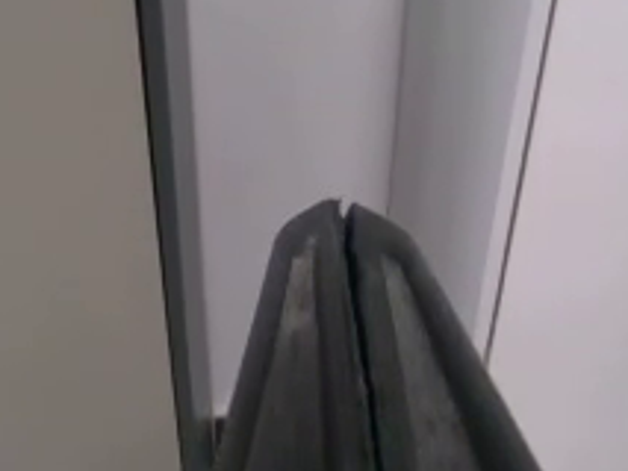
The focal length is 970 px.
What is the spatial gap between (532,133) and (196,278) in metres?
0.23

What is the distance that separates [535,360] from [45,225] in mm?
322

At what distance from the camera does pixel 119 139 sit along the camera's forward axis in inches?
19.97

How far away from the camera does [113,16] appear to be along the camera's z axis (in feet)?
1.53

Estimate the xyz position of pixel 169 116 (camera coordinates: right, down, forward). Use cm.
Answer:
(-7.6, -6.1, 50.3)

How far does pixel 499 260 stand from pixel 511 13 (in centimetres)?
14.6

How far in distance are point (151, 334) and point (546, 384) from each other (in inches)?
10.40

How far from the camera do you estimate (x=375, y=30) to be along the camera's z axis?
2.641 feet

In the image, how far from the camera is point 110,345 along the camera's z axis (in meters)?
0.59

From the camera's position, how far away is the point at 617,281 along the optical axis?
0.60m

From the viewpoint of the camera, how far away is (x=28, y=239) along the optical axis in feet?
1.76

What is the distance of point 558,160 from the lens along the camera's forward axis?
0.54 metres

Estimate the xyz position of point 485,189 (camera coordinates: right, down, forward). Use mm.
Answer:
(100, -26, 577)

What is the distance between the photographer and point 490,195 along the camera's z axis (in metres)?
0.56

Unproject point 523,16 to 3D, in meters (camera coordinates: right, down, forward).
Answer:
(0.107, -0.112, 0.505)

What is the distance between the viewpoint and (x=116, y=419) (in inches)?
24.83

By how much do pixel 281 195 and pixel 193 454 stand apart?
306 millimetres
